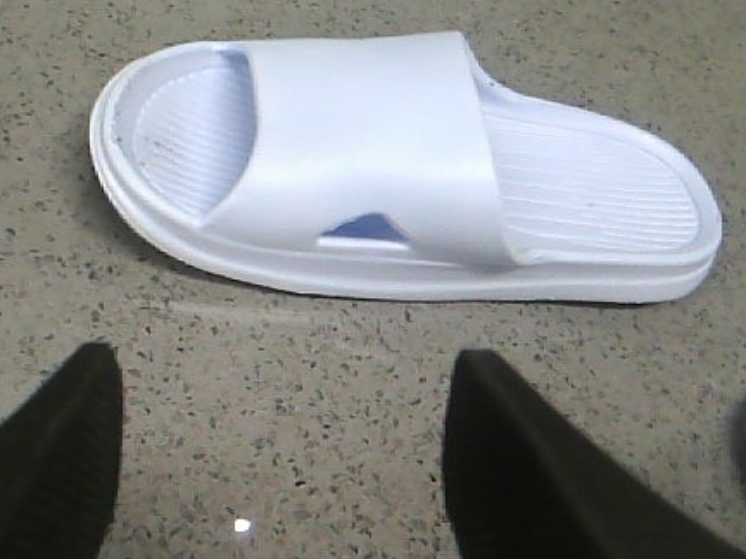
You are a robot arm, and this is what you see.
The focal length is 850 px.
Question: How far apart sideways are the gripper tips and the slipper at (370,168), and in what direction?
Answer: Right: 2.7 centimeters

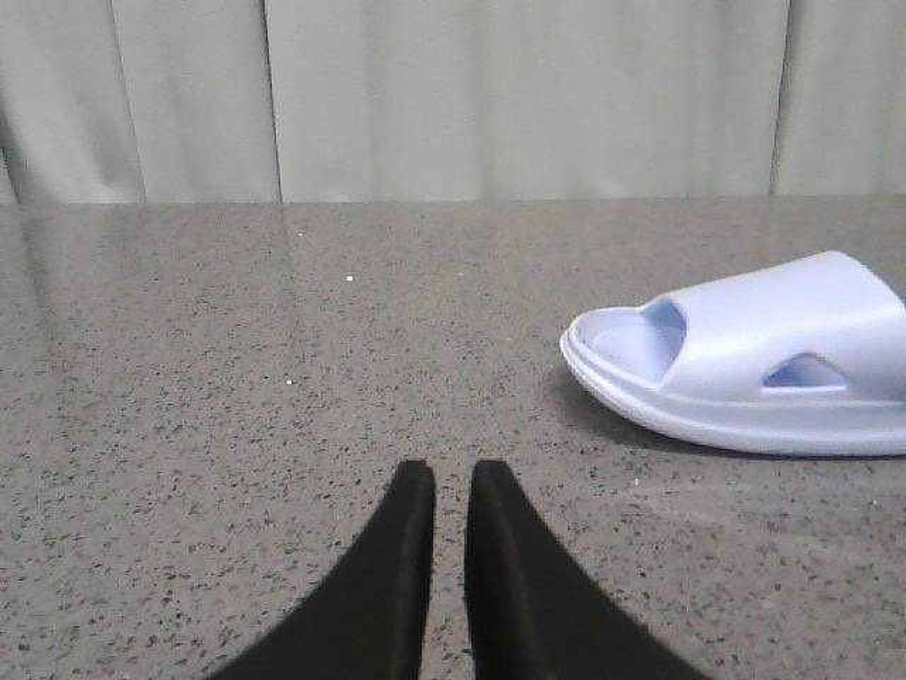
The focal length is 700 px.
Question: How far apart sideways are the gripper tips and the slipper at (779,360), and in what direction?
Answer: Right: 12.5 centimeters

